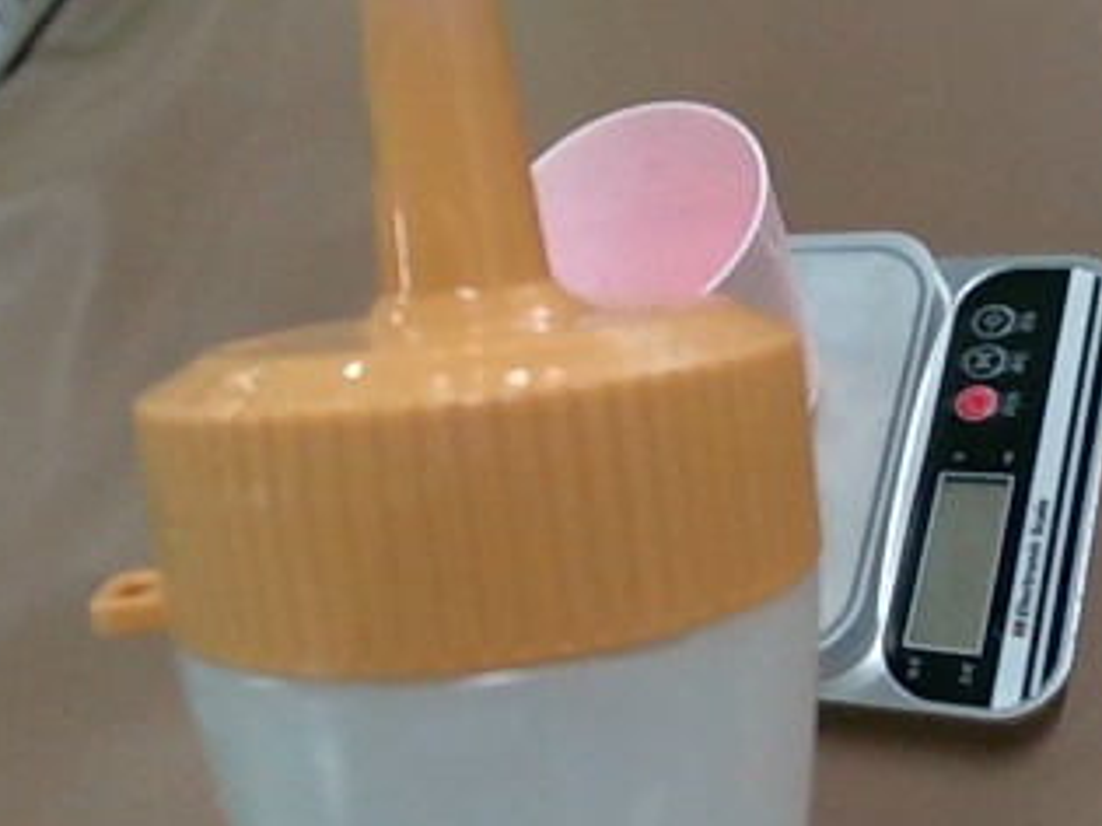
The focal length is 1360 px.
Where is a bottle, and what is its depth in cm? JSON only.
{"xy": [484, 582], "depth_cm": 8.3}
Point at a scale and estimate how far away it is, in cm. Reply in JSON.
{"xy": [967, 372], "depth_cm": 39.9}
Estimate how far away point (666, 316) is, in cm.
9.2
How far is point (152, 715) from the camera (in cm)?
48.4
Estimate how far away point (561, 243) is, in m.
0.366
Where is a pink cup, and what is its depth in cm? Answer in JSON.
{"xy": [655, 197], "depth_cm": 36.8}
